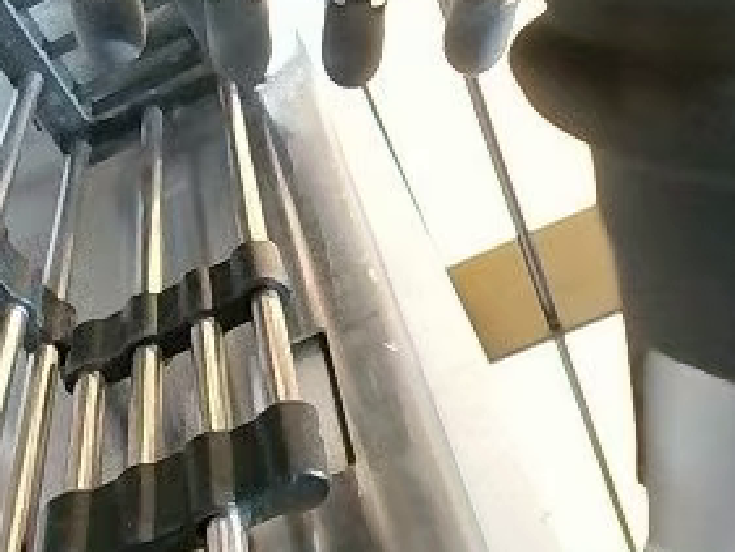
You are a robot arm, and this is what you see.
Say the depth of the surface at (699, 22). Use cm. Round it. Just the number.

6

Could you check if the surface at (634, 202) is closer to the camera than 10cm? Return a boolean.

true

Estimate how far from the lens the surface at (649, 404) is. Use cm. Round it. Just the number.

8

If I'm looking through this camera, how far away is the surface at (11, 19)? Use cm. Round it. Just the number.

41

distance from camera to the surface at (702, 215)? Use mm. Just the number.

66

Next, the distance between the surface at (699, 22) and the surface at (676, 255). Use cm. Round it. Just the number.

2

